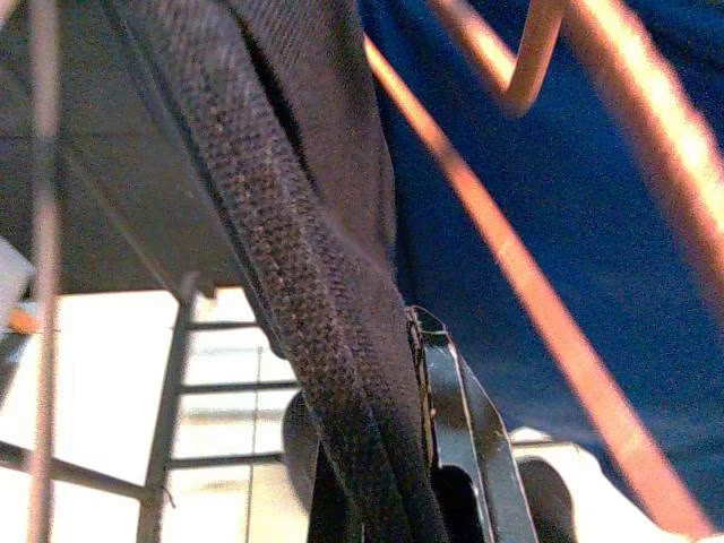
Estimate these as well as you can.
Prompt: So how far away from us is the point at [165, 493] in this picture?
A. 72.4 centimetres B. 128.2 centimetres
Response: A. 72.4 centimetres

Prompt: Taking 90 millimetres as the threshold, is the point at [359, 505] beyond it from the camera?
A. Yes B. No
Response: B. No

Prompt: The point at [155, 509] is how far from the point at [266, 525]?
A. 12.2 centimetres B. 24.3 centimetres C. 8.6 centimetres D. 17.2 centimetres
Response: D. 17.2 centimetres

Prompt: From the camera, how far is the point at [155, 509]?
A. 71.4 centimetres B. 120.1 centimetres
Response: A. 71.4 centimetres

